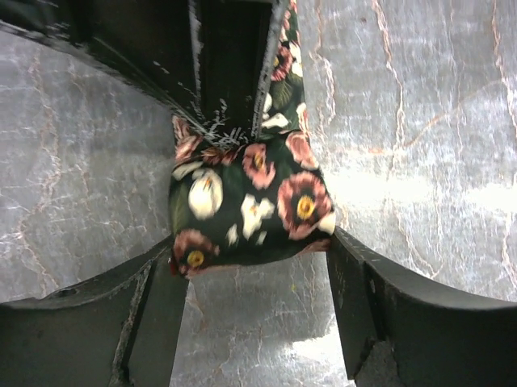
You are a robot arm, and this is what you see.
Are my finger tips less than 1 cm off from the fabric @ (252, 205)? Answer in JSON. -> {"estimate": false}
